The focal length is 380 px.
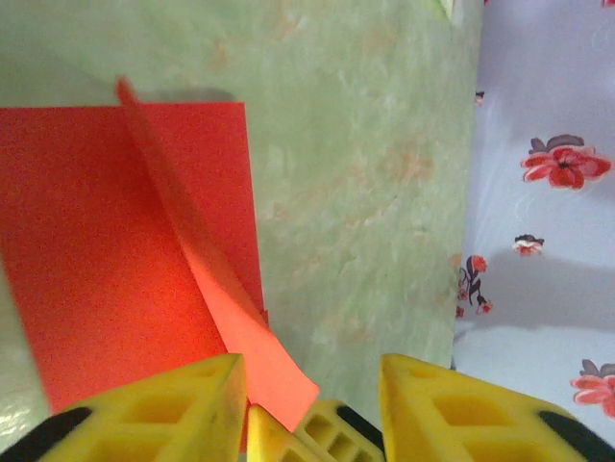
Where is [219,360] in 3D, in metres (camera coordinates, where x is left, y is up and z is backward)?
(0.020, -0.029, -0.084)

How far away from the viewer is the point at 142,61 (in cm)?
12.8

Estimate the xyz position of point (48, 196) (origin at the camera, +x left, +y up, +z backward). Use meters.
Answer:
(0.074, 0.010, -0.107)

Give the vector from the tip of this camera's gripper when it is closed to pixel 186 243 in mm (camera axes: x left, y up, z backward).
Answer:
(47, 25, -47)

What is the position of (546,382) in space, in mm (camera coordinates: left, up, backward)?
(-389, -247, -609)

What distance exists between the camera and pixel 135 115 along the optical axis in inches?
4.95

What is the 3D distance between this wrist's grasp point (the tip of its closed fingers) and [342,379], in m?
0.208

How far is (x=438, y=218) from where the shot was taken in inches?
19.09

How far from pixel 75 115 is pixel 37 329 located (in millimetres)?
63

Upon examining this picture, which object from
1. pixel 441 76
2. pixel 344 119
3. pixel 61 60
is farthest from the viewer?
pixel 441 76

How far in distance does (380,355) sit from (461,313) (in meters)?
0.399

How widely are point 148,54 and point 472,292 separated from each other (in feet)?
2.190

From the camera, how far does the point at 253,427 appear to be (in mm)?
166

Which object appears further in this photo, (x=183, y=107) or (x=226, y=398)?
(x=183, y=107)

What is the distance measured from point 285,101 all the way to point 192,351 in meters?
0.129

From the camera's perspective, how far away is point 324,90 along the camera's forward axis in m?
0.227

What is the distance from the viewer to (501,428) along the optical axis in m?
0.059

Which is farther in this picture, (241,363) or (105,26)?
(105,26)

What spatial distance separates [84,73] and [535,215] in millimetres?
669

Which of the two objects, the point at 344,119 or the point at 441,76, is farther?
the point at 441,76

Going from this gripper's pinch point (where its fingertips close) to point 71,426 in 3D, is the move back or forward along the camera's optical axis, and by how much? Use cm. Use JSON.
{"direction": "back", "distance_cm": 3.5}

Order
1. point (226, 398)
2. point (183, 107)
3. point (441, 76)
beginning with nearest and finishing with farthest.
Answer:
point (226, 398), point (183, 107), point (441, 76)

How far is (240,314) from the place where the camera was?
13.5 centimetres

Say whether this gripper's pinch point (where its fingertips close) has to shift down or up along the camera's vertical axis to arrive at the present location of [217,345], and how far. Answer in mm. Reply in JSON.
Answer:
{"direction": "down", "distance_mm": 20}

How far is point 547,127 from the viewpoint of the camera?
60.5cm

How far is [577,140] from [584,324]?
287 mm

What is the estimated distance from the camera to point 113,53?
0.120 m
